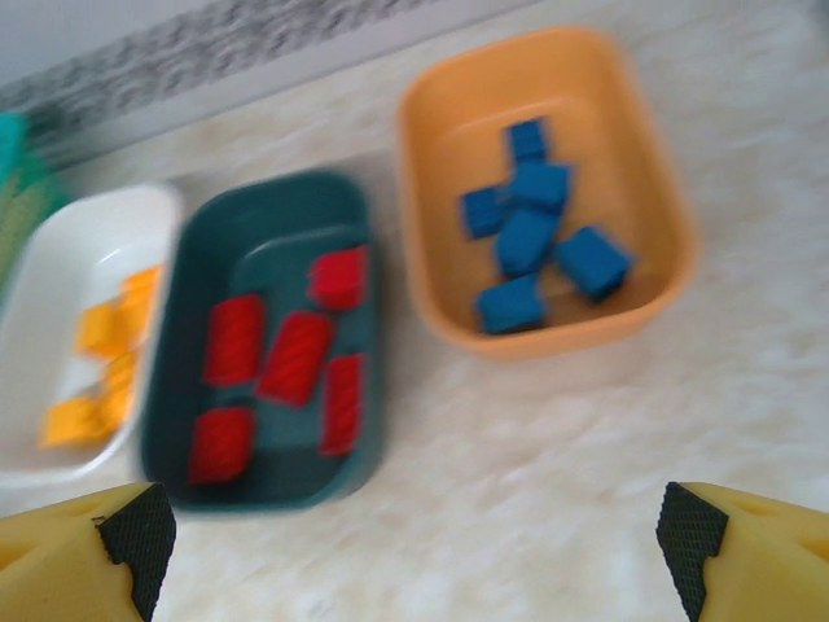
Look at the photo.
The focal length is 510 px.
Setting something down next to the blue legos @ <534, 233> but not between the yellow-orange legos @ <104, 350> and the blue legos @ <534, 233>, which side of the blue legos @ <534, 233> should it go, left or right?
Right
After mirroring the image top-to-bottom, is the yellow-orange legos @ <104, 350> on the left or right side?
Left
When swapping the red legos @ <292, 357> and the blue legos @ <534, 233>, which object travels toward the left of the frame: the blue legos @ <534, 233> or the red legos @ <292, 357>?
The blue legos
